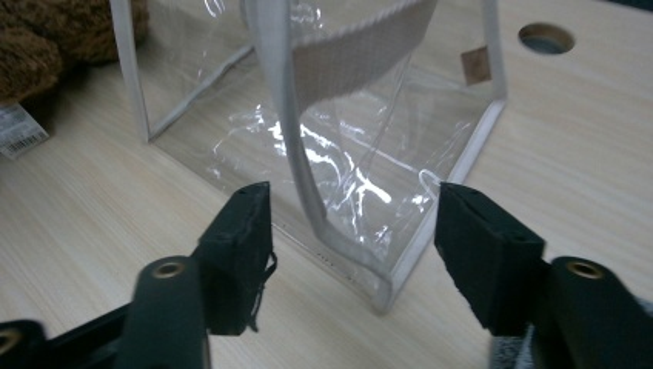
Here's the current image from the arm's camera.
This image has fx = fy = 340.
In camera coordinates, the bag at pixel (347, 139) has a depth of 0.28 m.
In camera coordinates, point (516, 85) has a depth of 0.29 m.
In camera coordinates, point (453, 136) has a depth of 0.27 m.
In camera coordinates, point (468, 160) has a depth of 0.26 m.
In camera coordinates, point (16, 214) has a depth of 0.27 m.
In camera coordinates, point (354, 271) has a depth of 0.22 m.
